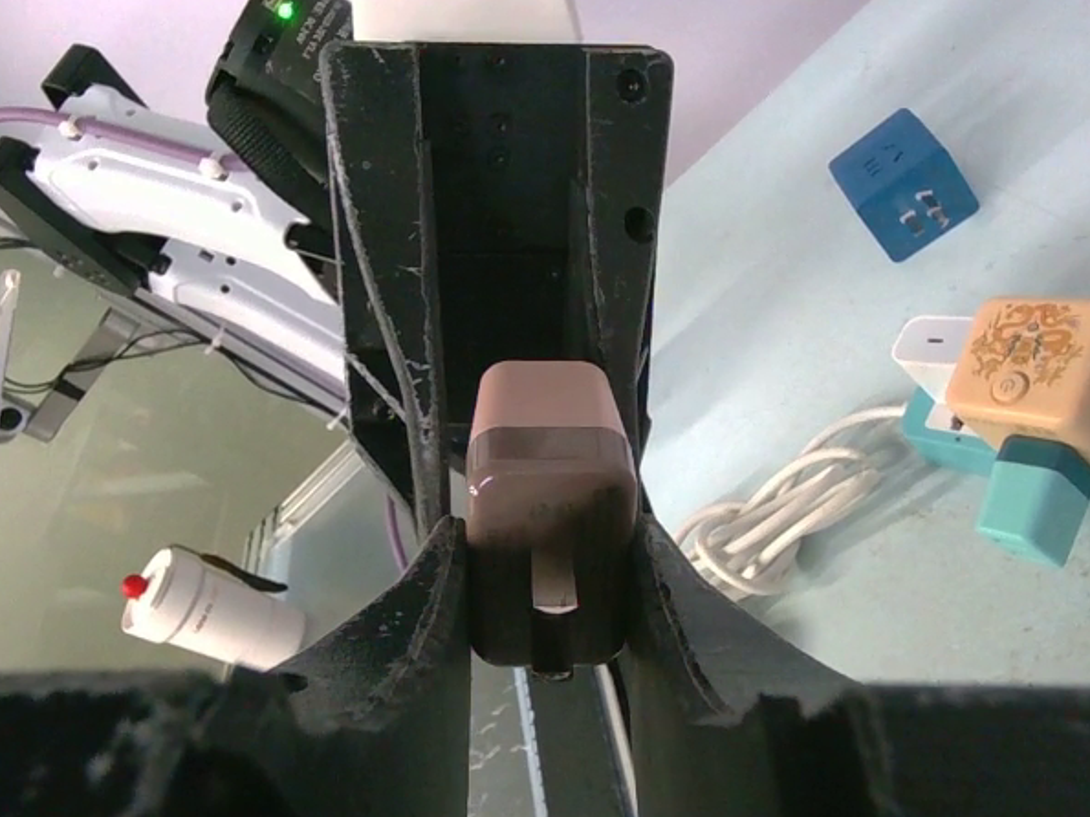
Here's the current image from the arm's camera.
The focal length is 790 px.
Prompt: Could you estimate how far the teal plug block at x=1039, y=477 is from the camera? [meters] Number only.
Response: 0.317

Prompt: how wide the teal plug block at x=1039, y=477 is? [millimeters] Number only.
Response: 41

